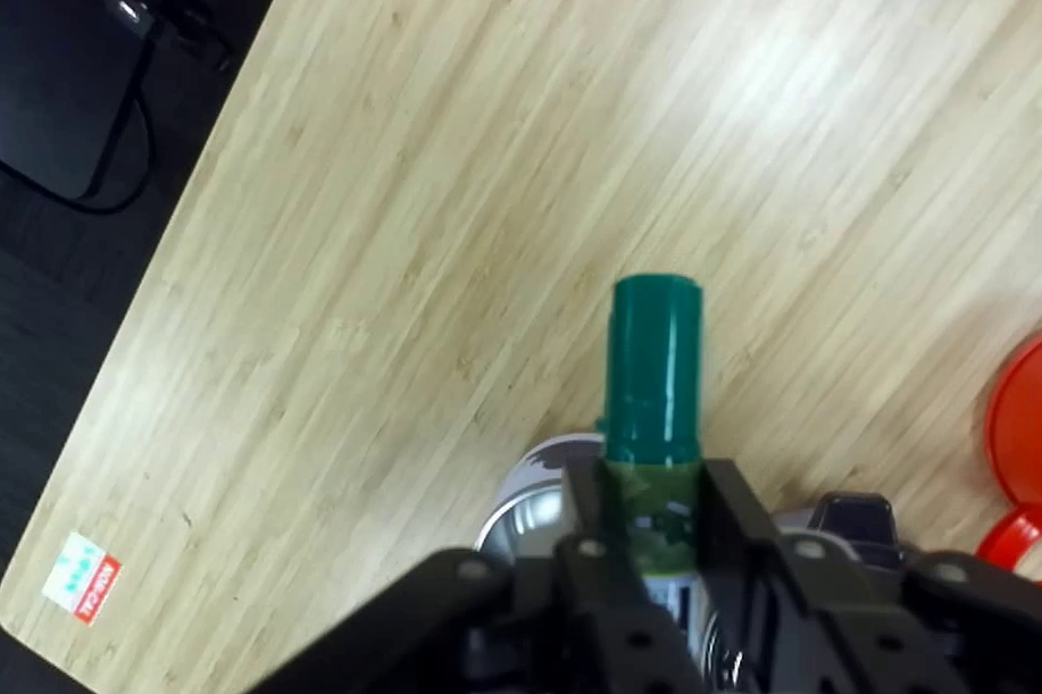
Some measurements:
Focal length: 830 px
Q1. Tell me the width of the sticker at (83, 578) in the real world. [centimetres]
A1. 4 cm.

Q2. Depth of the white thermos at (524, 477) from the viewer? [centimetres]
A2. 36 cm.

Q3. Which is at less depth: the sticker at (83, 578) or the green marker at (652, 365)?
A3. The green marker.

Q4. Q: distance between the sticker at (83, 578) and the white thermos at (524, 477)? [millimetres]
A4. 309 mm.

